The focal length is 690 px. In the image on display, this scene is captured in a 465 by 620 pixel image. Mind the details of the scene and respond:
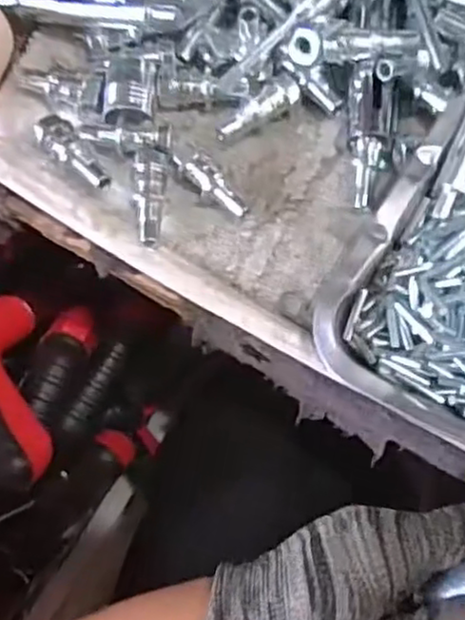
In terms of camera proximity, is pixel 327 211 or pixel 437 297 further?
pixel 327 211

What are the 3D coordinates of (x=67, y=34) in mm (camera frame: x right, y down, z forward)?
(-98, -164, 434)

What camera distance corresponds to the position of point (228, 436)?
54.2 cm

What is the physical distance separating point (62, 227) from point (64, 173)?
30 millimetres

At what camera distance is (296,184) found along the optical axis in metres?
0.398

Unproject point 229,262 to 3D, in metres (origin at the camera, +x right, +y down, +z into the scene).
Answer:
(-0.001, -0.025, 0.385)

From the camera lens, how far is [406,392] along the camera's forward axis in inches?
12.88

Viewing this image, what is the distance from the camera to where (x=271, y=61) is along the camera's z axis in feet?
1.351

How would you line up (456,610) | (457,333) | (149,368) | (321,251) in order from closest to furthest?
(456,610), (457,333), (321,251), (149,368)

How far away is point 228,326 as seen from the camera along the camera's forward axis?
1.219ft

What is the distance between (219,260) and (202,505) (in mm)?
241

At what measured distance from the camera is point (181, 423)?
0.542m

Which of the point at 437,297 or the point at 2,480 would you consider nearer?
the point at 437,297

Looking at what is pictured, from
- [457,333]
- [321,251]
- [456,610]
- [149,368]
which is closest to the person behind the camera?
[456,610]

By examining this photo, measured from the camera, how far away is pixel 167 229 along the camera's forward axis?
1.291 feet

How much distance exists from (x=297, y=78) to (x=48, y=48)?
0.151m

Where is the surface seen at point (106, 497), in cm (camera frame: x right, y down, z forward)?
(-10.9, 16.6, 60.2)

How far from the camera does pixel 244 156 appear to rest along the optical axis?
1.317ft

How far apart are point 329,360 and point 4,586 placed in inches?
13.52

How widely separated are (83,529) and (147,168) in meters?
0.347

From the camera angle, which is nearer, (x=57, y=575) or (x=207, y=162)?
(x=207, y=162)

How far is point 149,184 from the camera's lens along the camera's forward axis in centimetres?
38.4
